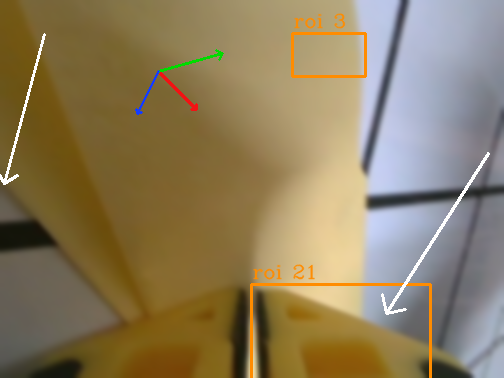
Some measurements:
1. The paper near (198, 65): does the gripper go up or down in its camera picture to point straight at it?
up
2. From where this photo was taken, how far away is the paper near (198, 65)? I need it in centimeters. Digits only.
7.5
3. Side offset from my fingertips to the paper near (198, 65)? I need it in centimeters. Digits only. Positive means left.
0.9
